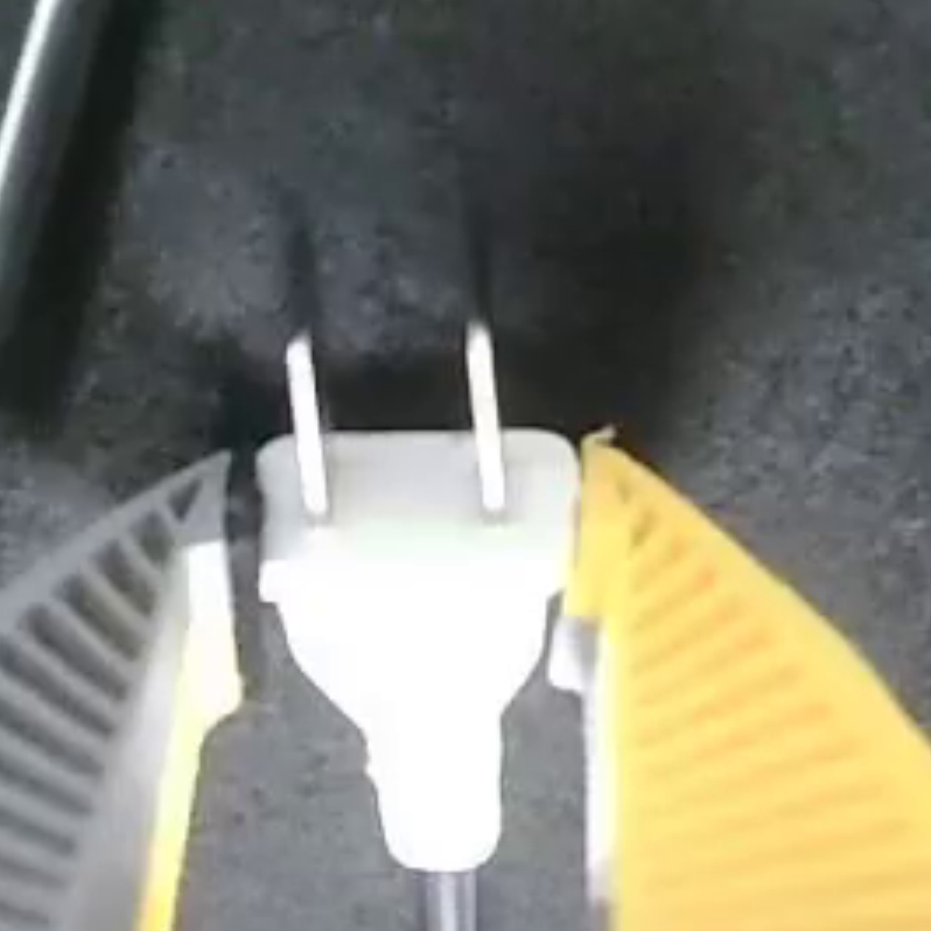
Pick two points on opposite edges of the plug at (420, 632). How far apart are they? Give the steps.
Actual span ≈ 3.4 cm
Edges: (415, 433), (427, 874)
Apparent span = √((427 - 415)² + (874 - 433)²) = 441 px
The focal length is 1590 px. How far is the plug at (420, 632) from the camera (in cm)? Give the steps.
Depth = focal length × actual span / apparent span = 1590 × 3.4 / 441 = 12.3 cm
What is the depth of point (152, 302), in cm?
11.6
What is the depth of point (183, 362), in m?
0.12
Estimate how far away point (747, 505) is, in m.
0.13
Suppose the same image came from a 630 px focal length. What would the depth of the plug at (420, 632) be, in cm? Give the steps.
Depth = focal length × actual span / apparent span = 630 × 3.4 / 441 = 4.9 cm
